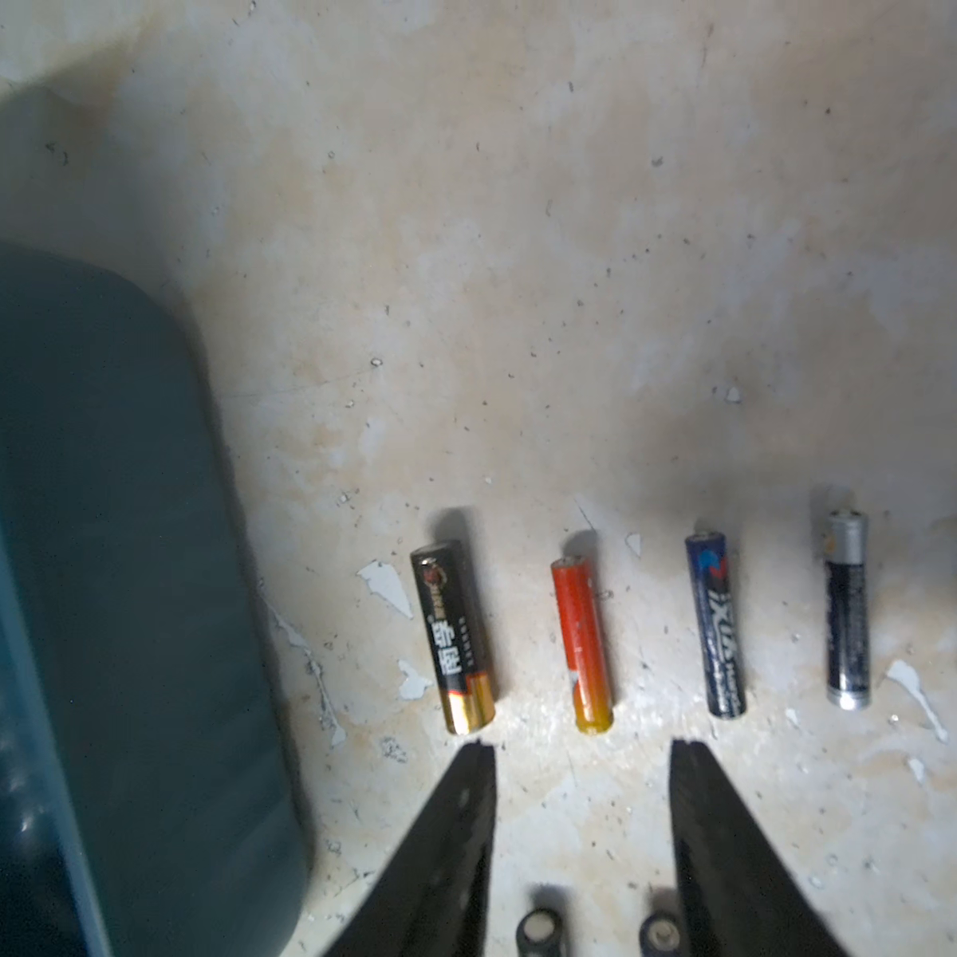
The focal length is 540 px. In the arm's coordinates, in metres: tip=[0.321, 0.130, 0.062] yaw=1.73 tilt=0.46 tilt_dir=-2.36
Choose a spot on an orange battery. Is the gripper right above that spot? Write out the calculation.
Orange battery: pixel (571, 569)
Going straight down, the gripper lands at: (632, 653)
Offset right in the image ~ -0.015 m
Offset up in the image ~ 0.023 m
Image right, in the arm's axes = (cos(yaw), sin(yaw)) = (cos(1.73), sin(1.73)) = (-0.159, 0.987)
Image up, in the arm's axes = (-sin(yaw), cos(yaw)) = (-0.987, -0.159)
Move = offset right * image right + offset up * image up = -0.015 * (-0.159, 0.987) + 0.023 * (-0.987, -0.159) = (-0.020, -0.018) m
New position = tip + move = (0.321, 0.130) + (-0.020, -0.018) = (0.301, 0.112) m
Distance to move = sqrt((-0.020)**2 + (-0.018)**2) = 0.027 m
Lined up (within 0.02 m)? 0.027 >= 0.02, so no
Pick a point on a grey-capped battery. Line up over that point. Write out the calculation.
Grey-capped battery: pixel (848, 523)
Going straight down, the gripper lands at: (632, 653)
Offset right in the image ~ 0.049 m
Offset up in the image ~ 0.038 m
Image right, in the arm's axes = (cos(yaw), sin(yaw)) = (cos(1.73), sin(1.73)) = (-0.159, 0.987)
Image up, in the arm's axes = (-sin(yaw), cos(yaw)) = (-0.987, -0.159)
Move = offset right * image right + offset up * image up = 0.049 * (-0.159, 0.987) + 0.038 * (-0.987, -0.159) = (-0.045, 0.042) m
New position = tip + move = (0.321, 0.130) + (-0.045, 0.042) = (0.276, 0.172) m
Distance to move = sqrt((-0.045)**2 + 0.042**2) = 0.062 m
Lined up before the move (within 0.02 m)? 0.062 >= 0.02, so no
